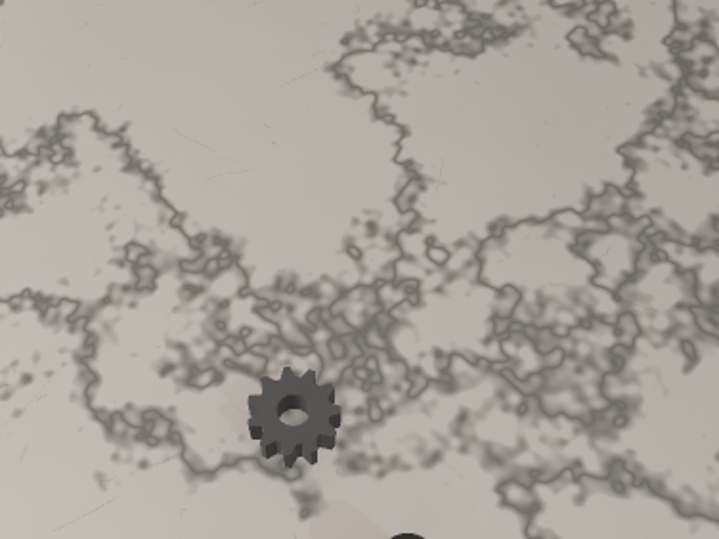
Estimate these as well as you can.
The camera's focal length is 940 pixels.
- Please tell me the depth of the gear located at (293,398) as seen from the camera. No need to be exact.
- ~28 cm
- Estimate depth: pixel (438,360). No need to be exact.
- ~30 cm
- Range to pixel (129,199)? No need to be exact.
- ~33 cm
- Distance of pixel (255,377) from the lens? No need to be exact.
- ~30 cm
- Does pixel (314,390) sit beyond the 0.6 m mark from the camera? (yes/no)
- no
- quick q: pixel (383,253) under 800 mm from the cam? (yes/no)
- yes
